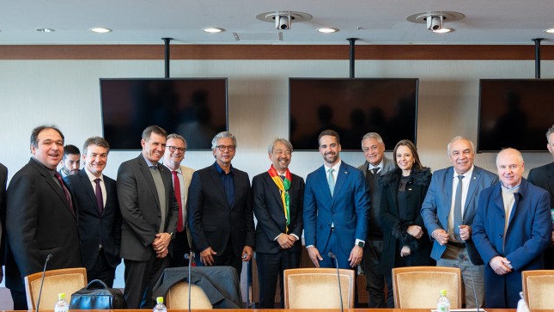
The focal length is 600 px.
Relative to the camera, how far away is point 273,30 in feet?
19.6

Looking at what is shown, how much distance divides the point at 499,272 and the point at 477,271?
1.23 ft

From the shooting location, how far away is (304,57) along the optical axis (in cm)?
703

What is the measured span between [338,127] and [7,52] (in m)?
4.01

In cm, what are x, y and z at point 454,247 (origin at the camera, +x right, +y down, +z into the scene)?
(135, 69, 457)

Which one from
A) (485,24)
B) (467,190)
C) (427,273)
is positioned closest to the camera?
(427,273)

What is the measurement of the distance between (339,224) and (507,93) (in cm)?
264

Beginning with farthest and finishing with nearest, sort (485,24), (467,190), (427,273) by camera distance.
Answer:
1. (485,24)
2. (467,190)
3. (427,273)

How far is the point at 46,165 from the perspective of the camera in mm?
4181

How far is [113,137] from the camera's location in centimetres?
659

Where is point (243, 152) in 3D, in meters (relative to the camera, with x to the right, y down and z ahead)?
(-0.40, -0.04, 7.12)

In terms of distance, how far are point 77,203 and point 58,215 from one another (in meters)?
0.49

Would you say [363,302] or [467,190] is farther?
[363,302]

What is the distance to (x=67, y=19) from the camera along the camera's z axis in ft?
18.1

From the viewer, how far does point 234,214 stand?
5152 millimetres

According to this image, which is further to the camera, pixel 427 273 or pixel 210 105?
pixel 210 105

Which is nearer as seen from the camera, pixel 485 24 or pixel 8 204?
pixel 8 204

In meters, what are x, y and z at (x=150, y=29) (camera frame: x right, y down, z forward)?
(-1.26, -1.26, 5.98)

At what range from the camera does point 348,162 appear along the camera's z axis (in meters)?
7.04

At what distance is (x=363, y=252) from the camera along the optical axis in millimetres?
5235

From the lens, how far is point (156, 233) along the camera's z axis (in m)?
4.80

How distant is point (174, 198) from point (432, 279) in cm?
233

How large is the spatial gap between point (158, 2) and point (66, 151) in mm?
1972
